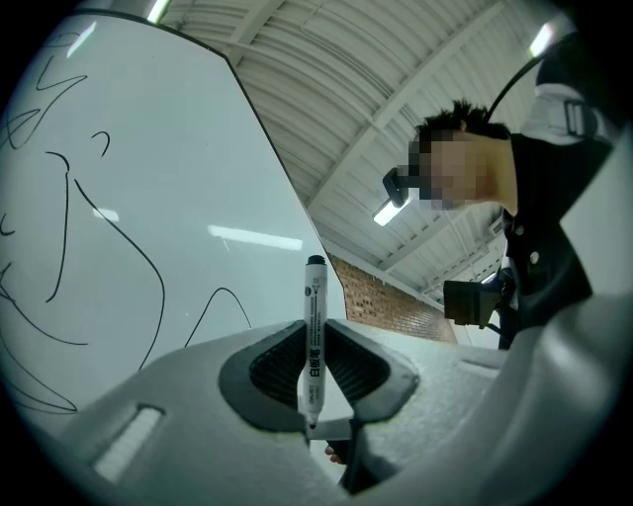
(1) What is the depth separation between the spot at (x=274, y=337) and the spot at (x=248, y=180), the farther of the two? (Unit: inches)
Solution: 6 inches
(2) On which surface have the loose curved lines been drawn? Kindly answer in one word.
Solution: Whiteboard
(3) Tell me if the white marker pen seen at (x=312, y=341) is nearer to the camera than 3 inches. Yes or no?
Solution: no
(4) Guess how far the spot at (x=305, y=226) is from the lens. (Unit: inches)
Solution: 20 inches
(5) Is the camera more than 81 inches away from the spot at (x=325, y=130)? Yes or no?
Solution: no
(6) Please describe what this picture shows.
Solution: A gripper holds a marker near a whiteboard covered in loose strokes, while a person wearing dark clothing and a head-mounted device stands to the right beneath a white ceiling.
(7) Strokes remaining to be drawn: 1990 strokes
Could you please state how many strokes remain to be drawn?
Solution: There are 1990 strokes remaining to be drawn.
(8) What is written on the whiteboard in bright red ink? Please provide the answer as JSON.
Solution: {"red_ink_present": false, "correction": "The strokes on the whiteboard are black, not red."}
